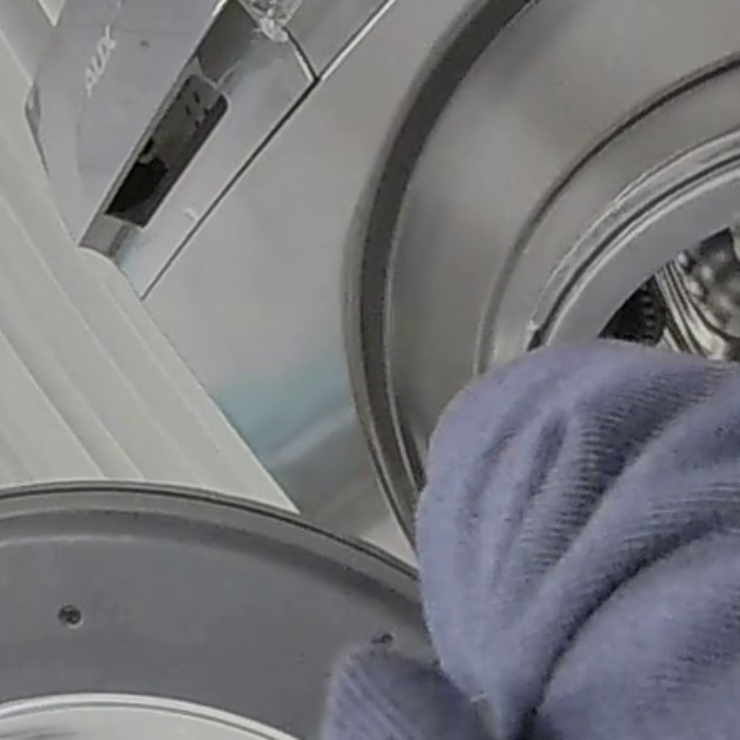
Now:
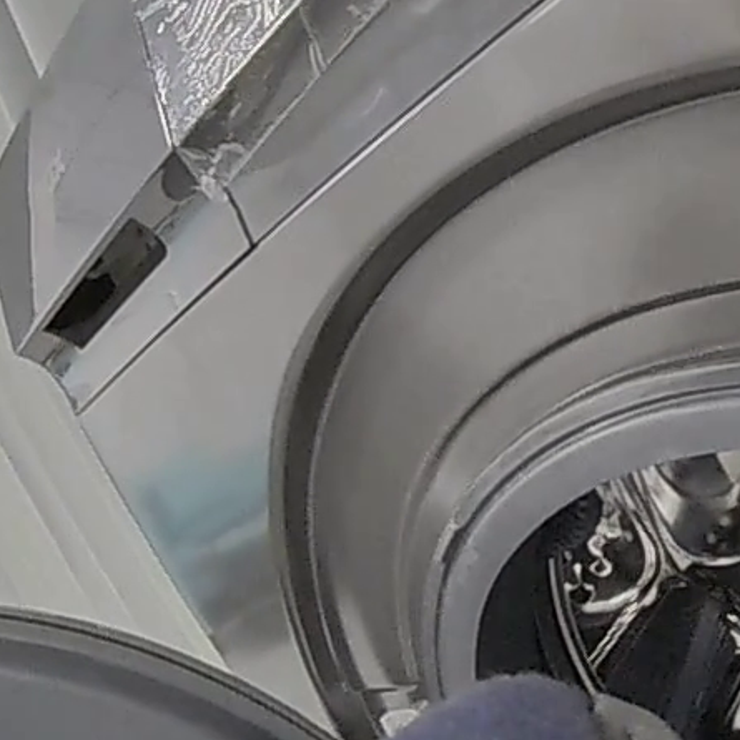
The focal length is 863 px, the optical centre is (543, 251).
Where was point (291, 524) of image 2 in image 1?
[369, 358]
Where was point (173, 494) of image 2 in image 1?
[248, 357]
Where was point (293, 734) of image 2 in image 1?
[388, 574]
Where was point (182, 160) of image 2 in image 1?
[241, 5]
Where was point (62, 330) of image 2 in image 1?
[122, 211]
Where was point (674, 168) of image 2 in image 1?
out of view
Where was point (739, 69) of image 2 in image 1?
out of view
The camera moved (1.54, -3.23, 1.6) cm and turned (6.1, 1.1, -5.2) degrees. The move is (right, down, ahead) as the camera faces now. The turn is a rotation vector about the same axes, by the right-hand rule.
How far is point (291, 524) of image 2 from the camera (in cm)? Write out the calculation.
Same point in image 1: (369, 358)
Lens distortion: too large to triangulate
Depth ≈ 31.9 cm
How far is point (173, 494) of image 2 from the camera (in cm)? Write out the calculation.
Same point in image 1: (248, 357)
Lens distortion: too large to triangulate
Depth ≈ 36.0 cm
